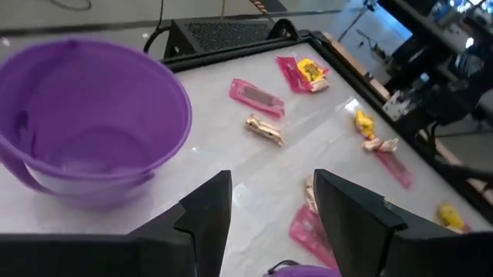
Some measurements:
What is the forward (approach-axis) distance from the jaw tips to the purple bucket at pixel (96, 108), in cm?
About 17.8 cm
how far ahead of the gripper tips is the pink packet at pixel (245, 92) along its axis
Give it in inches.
About 14.7 in
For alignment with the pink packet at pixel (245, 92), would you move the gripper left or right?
Left
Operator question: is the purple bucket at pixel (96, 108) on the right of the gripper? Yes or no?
No
